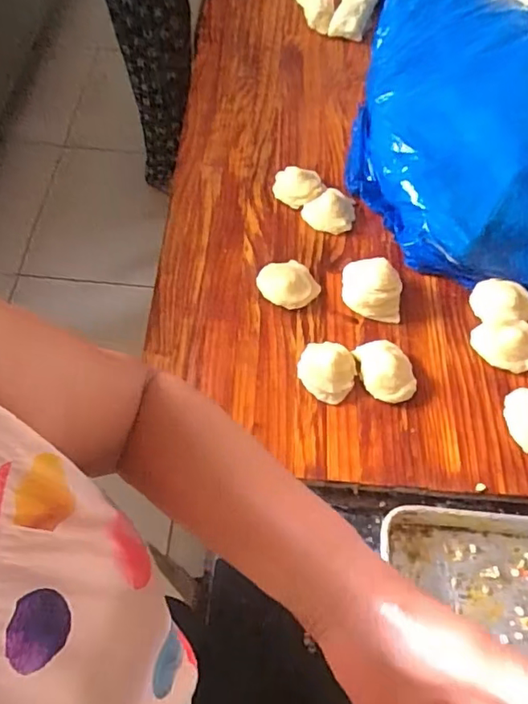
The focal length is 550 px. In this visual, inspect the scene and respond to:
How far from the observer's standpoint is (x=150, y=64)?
1.47 metres

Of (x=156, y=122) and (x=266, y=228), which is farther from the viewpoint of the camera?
(x=156, y=122)

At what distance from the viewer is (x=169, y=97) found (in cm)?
159.4

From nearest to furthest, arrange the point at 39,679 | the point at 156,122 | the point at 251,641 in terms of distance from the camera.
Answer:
the point at 39,679 → the point at 251,641 → the point at 156,122

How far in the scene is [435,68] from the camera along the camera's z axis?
94.4 cm

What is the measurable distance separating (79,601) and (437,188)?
75.6 centimetres

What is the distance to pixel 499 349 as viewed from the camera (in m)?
0.77

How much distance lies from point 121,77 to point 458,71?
105.3cm

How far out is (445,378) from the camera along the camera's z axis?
0.76 metres

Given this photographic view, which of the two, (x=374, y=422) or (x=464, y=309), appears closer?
(x=374, y=422)

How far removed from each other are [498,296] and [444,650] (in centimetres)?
66.9

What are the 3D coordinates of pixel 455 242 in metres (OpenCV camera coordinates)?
(0.275, -0.157, 0.807)

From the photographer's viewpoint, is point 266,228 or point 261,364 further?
point 266,228

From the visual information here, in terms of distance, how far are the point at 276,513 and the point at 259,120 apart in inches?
32.60

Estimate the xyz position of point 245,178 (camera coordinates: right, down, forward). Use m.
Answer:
(-0.031, -0.287, 0.915)

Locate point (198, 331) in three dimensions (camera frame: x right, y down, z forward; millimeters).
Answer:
(-95, -29, 783)

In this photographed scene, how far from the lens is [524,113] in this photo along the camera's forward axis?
2.867 feet

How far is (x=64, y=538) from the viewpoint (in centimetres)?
26.3

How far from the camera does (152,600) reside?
314 millimetres

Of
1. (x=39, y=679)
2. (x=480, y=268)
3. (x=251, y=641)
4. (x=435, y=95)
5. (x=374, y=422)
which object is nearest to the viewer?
(x=39, y=679)

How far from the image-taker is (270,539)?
0.961ft

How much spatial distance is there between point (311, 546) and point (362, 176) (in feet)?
2.57

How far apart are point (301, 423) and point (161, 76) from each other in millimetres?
1245
